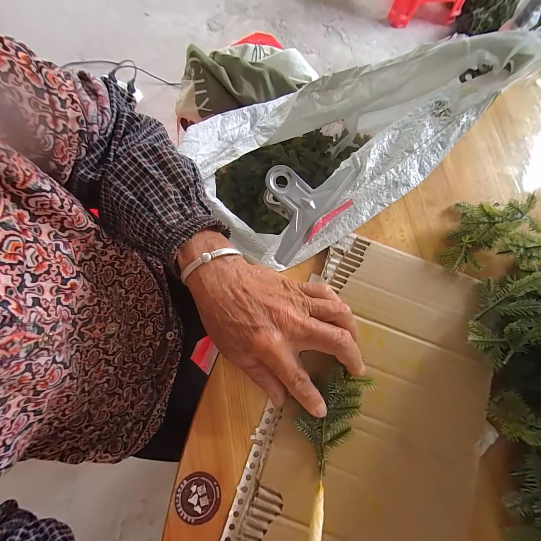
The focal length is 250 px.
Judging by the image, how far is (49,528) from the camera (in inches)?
8.44

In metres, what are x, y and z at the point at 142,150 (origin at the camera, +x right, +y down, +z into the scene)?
(-0.115, -0.108, 0.223)

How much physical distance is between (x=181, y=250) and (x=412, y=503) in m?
0.270

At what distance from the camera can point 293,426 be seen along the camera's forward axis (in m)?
0.203

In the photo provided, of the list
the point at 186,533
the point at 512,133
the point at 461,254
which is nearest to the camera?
the point at 186,533

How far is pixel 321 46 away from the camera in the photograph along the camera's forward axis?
123.5cm

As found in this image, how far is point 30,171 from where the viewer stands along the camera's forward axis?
16.2 cm

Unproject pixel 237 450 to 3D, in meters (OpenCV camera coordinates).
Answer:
(-0.026, 0.145, 0.201)

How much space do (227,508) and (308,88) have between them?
20.88 inches

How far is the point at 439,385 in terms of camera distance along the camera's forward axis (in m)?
0.216

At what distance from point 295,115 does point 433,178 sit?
10.71 inches

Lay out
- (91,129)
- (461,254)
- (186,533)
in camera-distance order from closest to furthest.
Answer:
(186,533) < (91,129) < (461,254)

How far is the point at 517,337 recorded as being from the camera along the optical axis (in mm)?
205

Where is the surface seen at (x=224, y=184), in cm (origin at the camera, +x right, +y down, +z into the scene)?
(-9.3, -17.5, 50.8)

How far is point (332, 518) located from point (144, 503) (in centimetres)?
91.2

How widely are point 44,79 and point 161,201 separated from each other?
110 millimetres

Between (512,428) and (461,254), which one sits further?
(461,254)

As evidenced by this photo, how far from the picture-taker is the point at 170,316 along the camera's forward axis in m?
0.374

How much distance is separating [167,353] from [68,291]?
198 millimetres

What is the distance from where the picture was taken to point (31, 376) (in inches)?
7.03

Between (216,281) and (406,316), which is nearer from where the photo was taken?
(216,281)

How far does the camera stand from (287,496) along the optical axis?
193 mm

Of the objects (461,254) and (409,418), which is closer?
(409,418)
